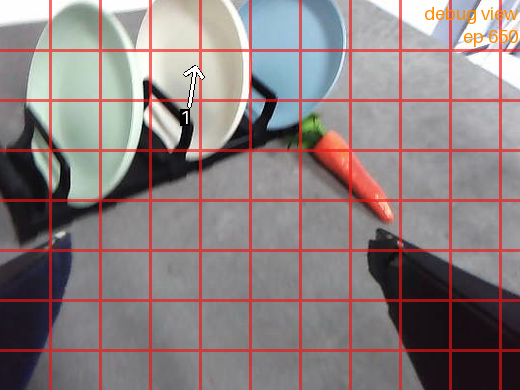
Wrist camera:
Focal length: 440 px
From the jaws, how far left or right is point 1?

Left: 34mm

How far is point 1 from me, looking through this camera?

Roughly 538mm

